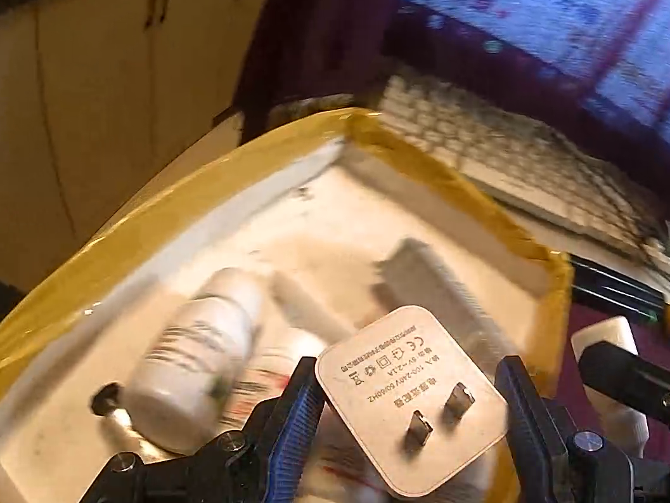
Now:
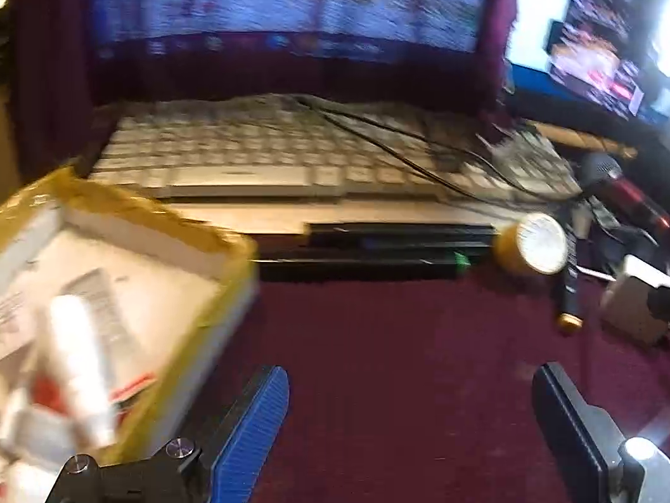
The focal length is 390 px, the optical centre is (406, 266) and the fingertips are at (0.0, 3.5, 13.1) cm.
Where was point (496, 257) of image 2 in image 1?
[665, 319]
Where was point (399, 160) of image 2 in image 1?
[619, 221]
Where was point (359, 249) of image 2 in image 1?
[597, 286]
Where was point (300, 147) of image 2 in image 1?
[554, 179]
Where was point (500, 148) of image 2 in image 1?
out of view
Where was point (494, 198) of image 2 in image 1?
[663, 270]
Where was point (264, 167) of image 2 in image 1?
[531, 187]
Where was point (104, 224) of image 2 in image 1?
[404, 185]
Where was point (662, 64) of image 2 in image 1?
out of view
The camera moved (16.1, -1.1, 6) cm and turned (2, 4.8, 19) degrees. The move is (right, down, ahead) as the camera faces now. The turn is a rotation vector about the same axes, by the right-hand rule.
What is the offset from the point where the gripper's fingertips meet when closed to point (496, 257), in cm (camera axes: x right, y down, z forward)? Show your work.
Match in image 1: (665, 319)
Lens distortion: too large to triangulate
Depth: about 26.4 cm
Right of the camera = (x - centre x) * depth / focal length = (496 - 406) * 26.4 / 390 = 6.1 cm
Down from the camera = (y - centre y) * depth / focal length = (257 - 266) * 26.4 / 390 = -0.6 cm
From the fingertips = (right, down, depth) - fingertips = (6.1, -0.6, 26.4) - (0.0, 3.5, 13.1) = (6.1, -4.1, 13.3) cm
Between the fingers? no
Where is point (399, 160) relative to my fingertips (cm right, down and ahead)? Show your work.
Match in image 1: (619, 221)
Lens distortion: too large to triangulate
Depth: about 30.0 cm
Right of the camera: about -0.6 cm
Down from the camera: about -8.3 cm
From the fingertips = (right, down, depth) - fingertips = (-0.6, -8.3, 30.0) - (0.0, 3.5, 13.1) = (-0.6, -11.8, 16.9) cm
Between the fingers? no
